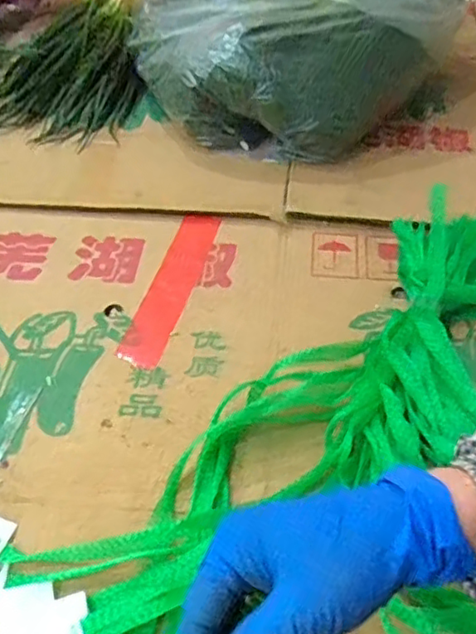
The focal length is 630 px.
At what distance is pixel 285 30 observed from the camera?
2.363ft

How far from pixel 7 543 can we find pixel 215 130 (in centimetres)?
53.6

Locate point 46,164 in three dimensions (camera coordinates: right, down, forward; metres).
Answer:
(-0.239, -0.190, 0.813)

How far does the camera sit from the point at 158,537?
0.46 m

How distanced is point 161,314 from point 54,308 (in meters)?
0.11

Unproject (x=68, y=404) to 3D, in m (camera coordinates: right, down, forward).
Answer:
(-0.153, 0.080, 0.574)

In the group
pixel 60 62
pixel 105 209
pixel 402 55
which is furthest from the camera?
pixel 60 62

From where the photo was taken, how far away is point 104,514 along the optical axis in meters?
0.49

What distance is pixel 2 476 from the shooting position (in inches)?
20.68

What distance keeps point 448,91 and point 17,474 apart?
757mm

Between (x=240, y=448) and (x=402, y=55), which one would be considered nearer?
(x=240, y=448)

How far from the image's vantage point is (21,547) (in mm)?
477

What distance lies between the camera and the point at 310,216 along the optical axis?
0.72m

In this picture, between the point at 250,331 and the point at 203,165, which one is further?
the point at 203,165

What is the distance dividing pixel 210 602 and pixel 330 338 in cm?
37.9

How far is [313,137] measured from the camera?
77.0cm

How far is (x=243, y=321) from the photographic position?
0.64 metres

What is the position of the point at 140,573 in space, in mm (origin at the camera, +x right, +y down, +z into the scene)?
(-71, 188, 453)

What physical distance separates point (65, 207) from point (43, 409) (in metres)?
0.28

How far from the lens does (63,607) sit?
1.448 feet

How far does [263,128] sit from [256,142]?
24 millimetres

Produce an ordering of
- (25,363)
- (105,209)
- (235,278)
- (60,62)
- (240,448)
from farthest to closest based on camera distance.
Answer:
(60,62) → (105,209) → (235,278) → (25,363) → (240,448)

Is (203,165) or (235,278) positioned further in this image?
(203,165)
